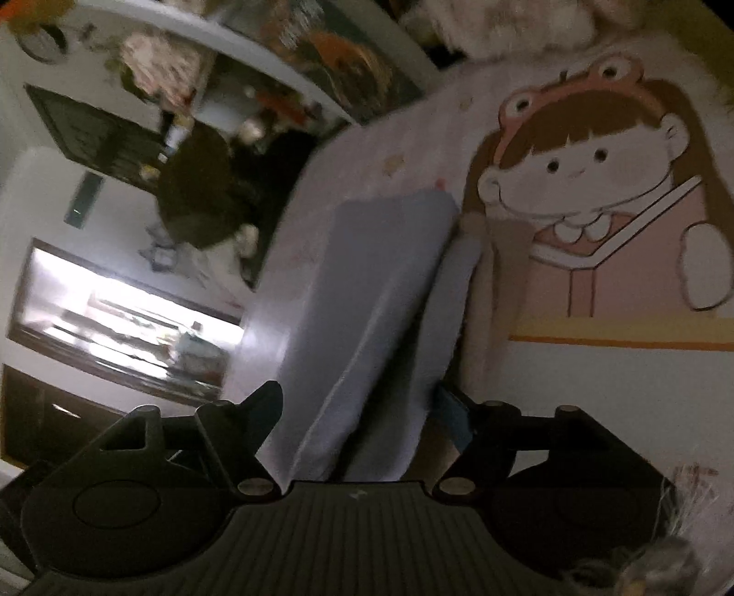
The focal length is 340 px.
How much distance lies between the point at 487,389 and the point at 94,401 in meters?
3.480

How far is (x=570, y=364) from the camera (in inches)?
5.74

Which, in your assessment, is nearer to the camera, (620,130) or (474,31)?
(620,130)

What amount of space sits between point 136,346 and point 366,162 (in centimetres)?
330.5

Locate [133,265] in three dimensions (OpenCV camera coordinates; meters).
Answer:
(-1.934, -0.335, 2.536)

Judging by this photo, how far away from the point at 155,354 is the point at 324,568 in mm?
3584

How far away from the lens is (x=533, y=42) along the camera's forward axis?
203mm

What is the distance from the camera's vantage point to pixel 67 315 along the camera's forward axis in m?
2.394

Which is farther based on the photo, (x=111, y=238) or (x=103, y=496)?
(x=111, y=238)

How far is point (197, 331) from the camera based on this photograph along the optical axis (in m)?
3.195

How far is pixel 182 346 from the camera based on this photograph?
3135 millimetres

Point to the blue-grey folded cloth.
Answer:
[367,293]

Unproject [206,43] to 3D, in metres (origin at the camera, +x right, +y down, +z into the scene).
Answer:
(-0.237, -0.420, 0.393)

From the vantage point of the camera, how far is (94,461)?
0.051 metres

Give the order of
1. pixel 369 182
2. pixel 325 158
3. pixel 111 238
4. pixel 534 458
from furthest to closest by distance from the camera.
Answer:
pixel 111 238 > pixel 325 158 > pixel 369 182 > pixel 534 458

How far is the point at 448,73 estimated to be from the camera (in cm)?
34.0

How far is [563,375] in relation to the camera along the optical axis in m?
0.147

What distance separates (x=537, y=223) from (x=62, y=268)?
3.507 metres
